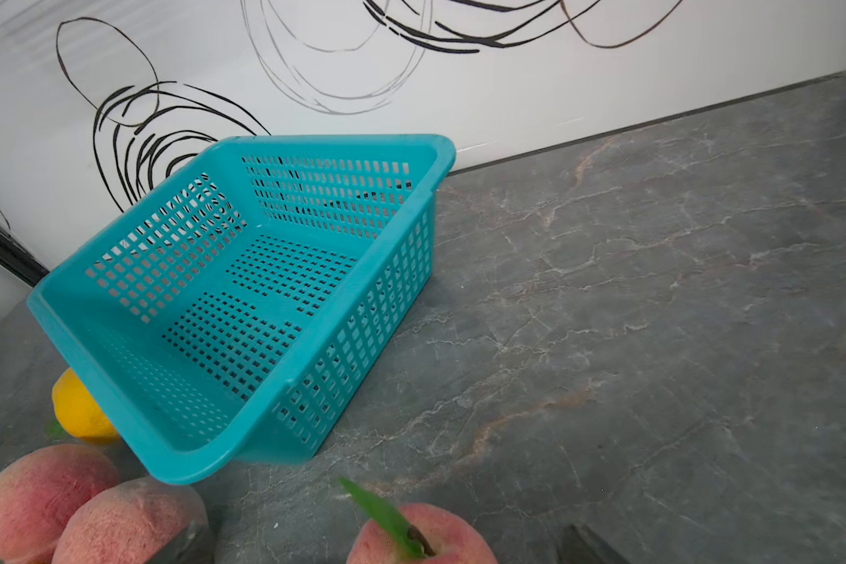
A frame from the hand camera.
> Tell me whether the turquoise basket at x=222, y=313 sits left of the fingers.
Yes
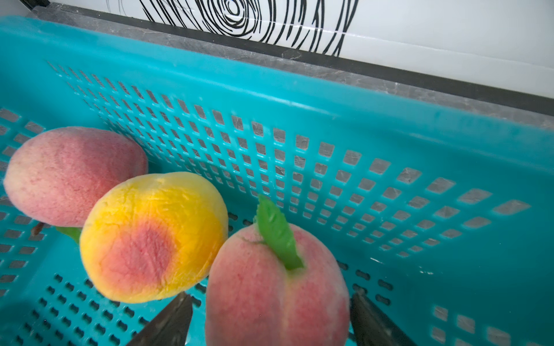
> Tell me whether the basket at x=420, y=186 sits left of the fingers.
No
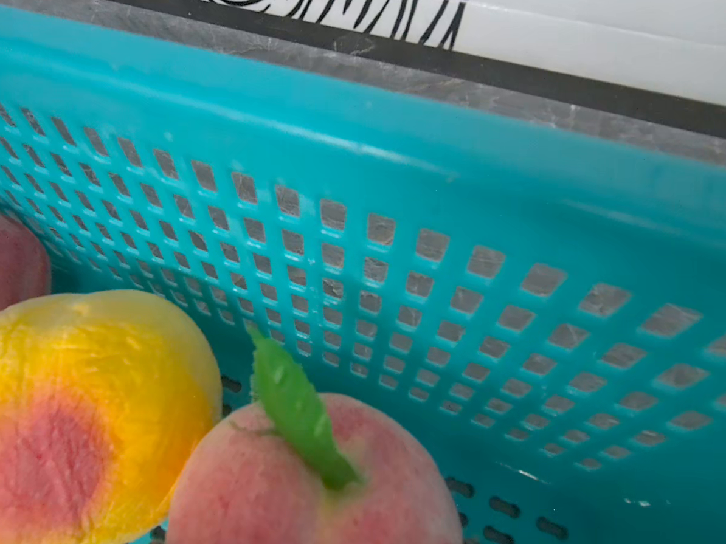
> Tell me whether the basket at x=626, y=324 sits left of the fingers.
No
